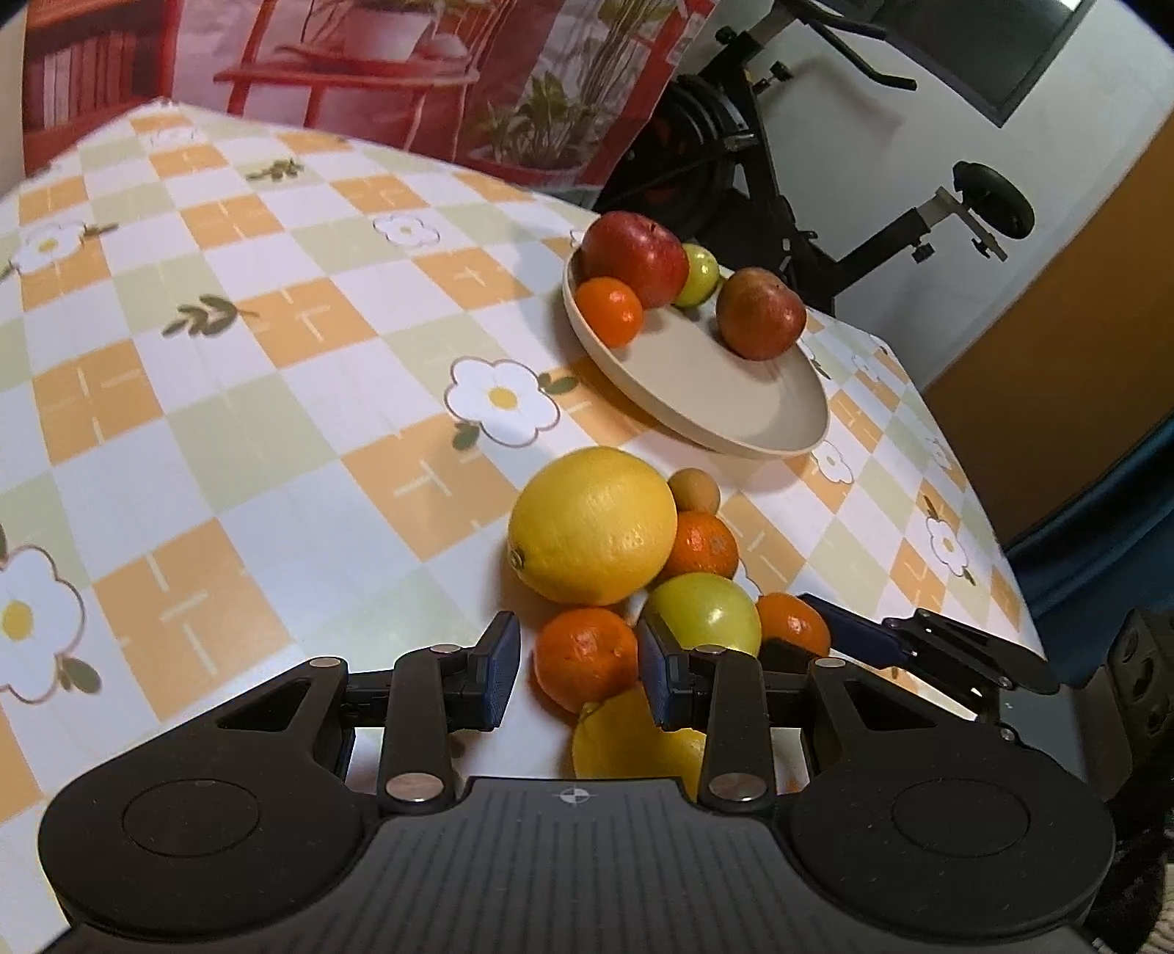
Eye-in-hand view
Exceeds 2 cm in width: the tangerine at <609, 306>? yes
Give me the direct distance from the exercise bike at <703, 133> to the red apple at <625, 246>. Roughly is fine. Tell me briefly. Best guess: 109 cm.
